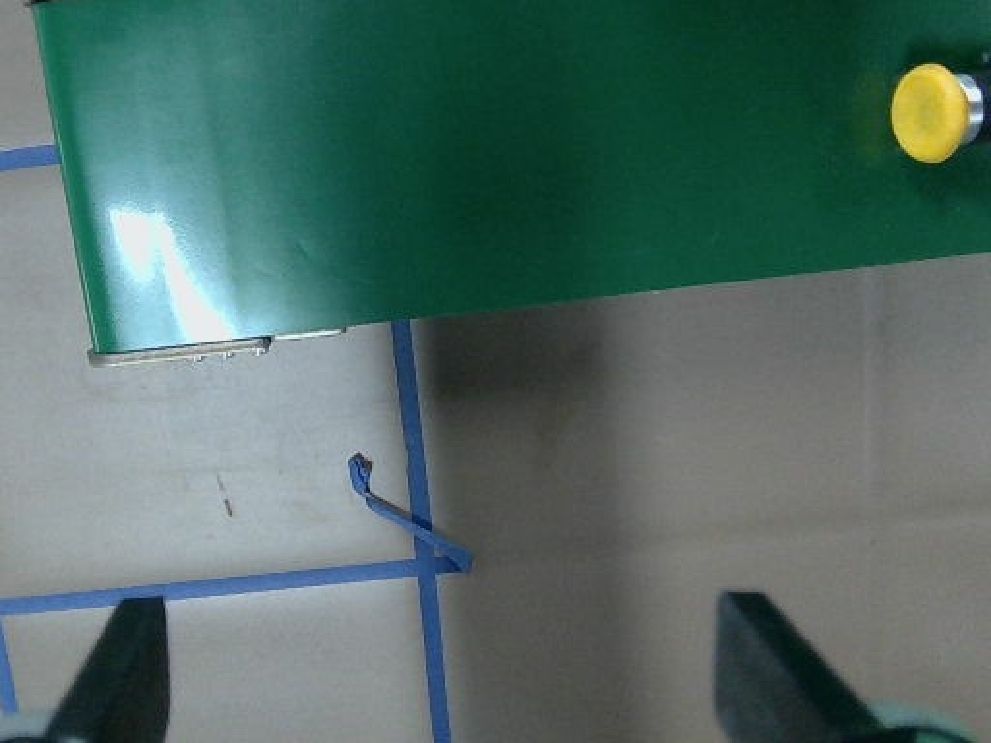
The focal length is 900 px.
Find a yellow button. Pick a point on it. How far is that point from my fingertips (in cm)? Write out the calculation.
Where the fingertips would meet: at (445, 603), depth ≈ 16.0 cm
Yellow button: at (928, 103), depth ≈ 35.2 cm
Ahead = object depth − fingertip depth = 35.2 − 16.0 = 19.2 cm
Right of the fingertips ≈ 20.4 cm
Down from the fingertips ≈ -12.7 cm
Total distance = √(ahead² + right² + down²) = √(19.2² + 20.4² + (-12.7)²) = 30.8 cm
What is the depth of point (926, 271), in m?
0.45
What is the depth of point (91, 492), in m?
0.48
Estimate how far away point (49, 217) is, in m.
0.45
